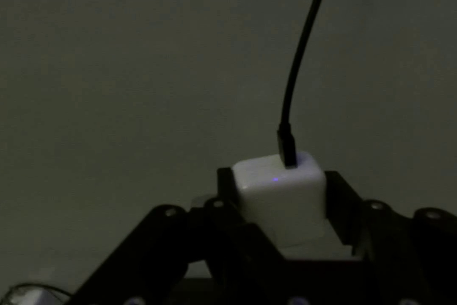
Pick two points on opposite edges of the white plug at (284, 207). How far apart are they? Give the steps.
Actual size ≈ 4.8 cm
Opposite edges: (275, 154), (292, 245)
Size in the image = √((292 - 275)² + (245 - 154)²) = 93 px
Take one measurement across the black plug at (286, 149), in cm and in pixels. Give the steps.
Actual size ≈ 2.3 cm
Opposite edges: (284, 123), (289, 168)
Size in the image = √((289 - 284)² + (168 - 123)²) = 45 px
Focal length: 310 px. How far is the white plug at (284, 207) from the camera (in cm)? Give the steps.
Distance from the camera = focal length × actual size / size in the image = 310 × 4.8 / 93 = 16.0 cm
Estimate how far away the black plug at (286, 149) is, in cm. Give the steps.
Distance from the camera = focal length × actual size / size in the image = 310 × 2.3 / 45 = 15.8 cm
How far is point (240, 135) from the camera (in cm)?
20.6
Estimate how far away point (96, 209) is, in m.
0.257
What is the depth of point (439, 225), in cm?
11.1
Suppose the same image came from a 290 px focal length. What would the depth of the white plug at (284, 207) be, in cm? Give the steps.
Distance from the camera = focal length × actual size / size in the image = 290 × 4.8 / 93 = 15.0 cm
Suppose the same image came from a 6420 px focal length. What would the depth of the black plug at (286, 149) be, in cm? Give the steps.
Distance from the camera = focal length × actual size / size in the image = 6420 × 2.3 / 45 = 328.1 cm
